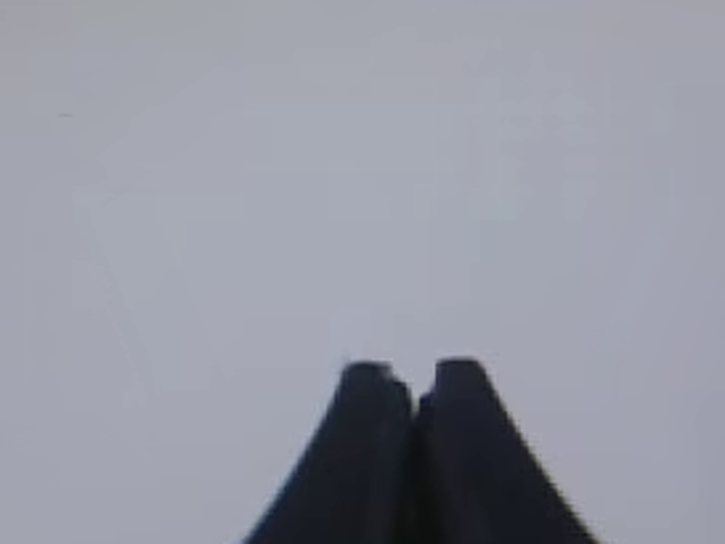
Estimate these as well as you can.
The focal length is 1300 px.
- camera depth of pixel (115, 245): 393 mm
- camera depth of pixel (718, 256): 399 mm
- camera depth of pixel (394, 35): 444 mm
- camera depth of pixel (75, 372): 370 mm
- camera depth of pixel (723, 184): 414 mm
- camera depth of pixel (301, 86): 430 mm
